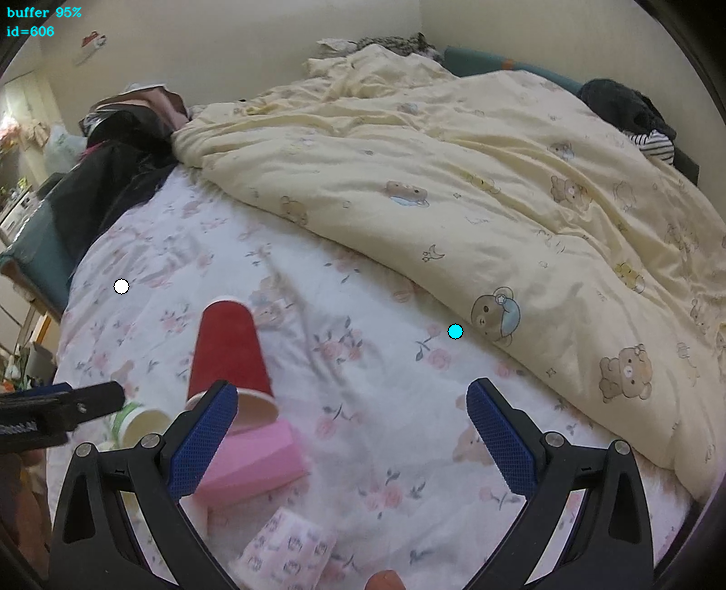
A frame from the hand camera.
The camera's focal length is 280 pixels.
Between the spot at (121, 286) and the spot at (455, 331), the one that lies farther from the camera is the spot at (121, 286).
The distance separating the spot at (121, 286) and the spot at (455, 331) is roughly 52.9 centimetres.
